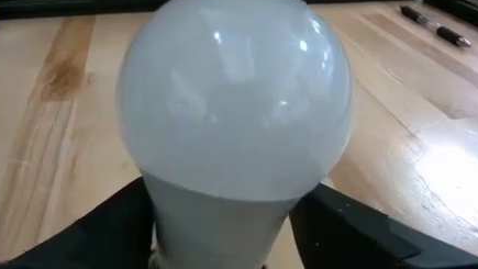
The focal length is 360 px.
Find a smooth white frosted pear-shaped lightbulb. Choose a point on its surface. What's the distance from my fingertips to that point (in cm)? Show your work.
Where the fingertips would meet: at (234, 191), depth: about 10.9 cm
Smooth white frosted pear-shaped lightbulb: at (234, 79), depth: about 6.1 cm
Forward = object depth - fingertip depth = 6.1 - 10.9 = -4.8 cm
Right of the fingertips: about -0.5 cm
Down from the fingertips: about -2.7 cm
Distance = sqrt(forward^2 + right^2 + down^2) = sqrt((-4.8)^2 + (-0.5)^2 + (-2.7)^2) = 5.5 cm
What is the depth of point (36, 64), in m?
0.386
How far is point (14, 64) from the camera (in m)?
0.386
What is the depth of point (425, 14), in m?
0.519
